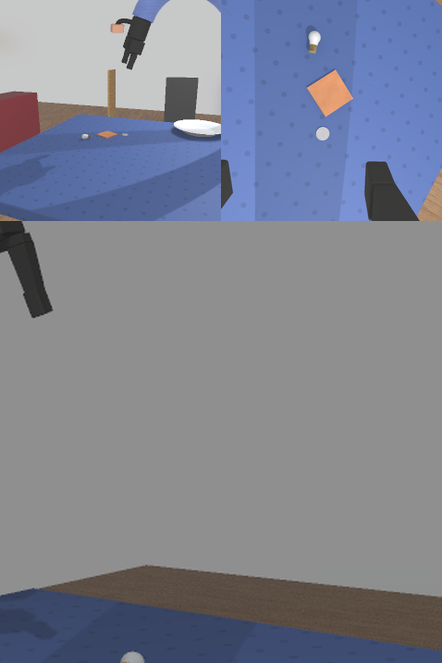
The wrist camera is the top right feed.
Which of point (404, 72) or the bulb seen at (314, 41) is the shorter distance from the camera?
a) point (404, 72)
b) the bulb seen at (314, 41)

b) the bulb seen at (314, 41)

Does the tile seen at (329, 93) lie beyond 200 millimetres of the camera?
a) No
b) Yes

b) Yes

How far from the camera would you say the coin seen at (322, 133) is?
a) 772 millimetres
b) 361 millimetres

b) 361 millimetres

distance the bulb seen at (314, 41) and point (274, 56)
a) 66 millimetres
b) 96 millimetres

a) 66 millimetres

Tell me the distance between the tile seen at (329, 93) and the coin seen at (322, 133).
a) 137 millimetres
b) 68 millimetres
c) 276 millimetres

b) 68 millimetres

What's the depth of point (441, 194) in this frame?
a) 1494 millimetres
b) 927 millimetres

a) 1494 millimetres

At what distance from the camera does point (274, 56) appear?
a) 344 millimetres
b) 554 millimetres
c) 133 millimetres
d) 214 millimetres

a) 344 millimetres

